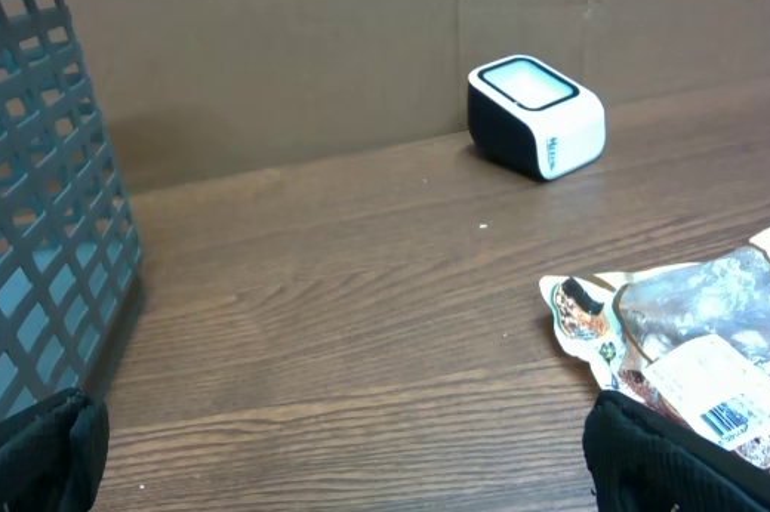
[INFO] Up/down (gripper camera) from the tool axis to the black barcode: down
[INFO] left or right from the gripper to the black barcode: right
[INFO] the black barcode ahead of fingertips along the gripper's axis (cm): 8.7
